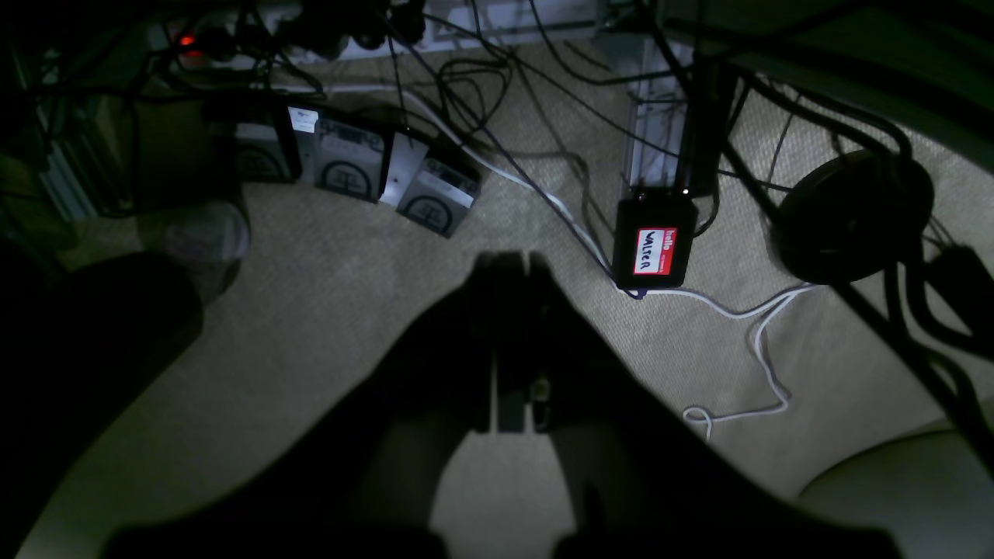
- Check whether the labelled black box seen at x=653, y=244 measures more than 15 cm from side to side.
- No.
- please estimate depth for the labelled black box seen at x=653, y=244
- 56.8 cm or so.
